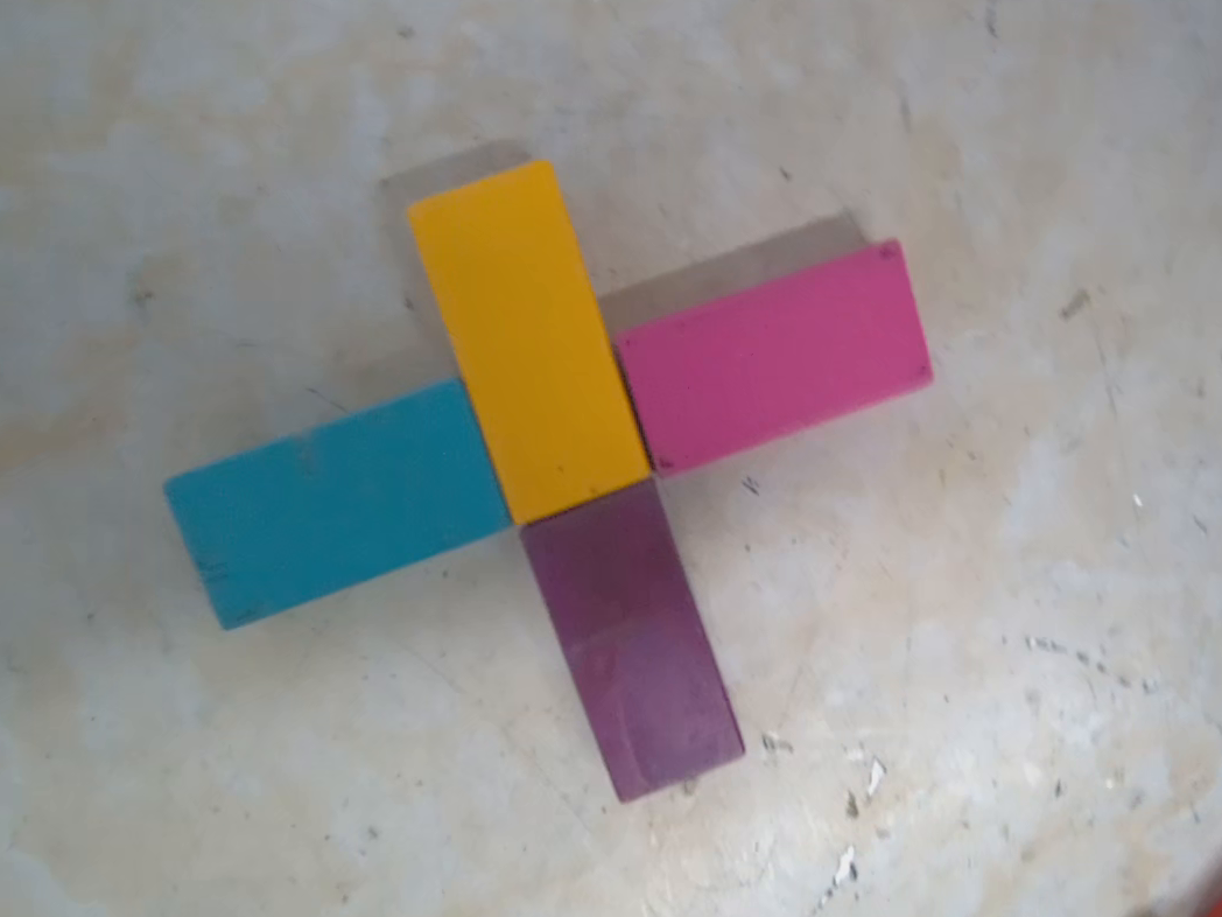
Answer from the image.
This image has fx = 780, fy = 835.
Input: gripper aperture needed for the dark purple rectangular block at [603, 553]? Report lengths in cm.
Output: about 2.8 cm
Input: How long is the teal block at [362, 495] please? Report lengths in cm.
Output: about 5.9 cm
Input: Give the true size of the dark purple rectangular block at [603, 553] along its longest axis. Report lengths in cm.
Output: about 5.7 cm
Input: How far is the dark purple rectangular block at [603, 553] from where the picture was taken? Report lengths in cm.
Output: about 15.7 cm
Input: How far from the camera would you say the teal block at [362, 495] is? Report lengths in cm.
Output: about 15.0 cm
